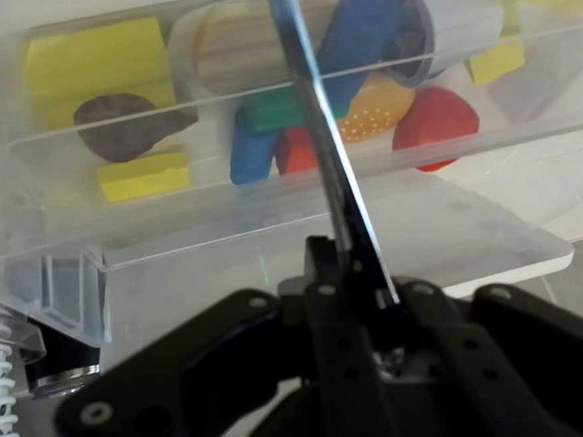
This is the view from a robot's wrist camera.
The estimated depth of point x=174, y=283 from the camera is 372 mm.
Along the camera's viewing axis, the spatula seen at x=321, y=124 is 146 mm out.
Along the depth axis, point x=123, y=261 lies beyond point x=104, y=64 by 149 mm.
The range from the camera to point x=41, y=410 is 476 mm.
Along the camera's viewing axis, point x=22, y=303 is 191 mm out.
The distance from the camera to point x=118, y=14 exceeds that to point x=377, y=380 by 121 mm.
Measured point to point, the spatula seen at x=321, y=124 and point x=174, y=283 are 260 mm apart.
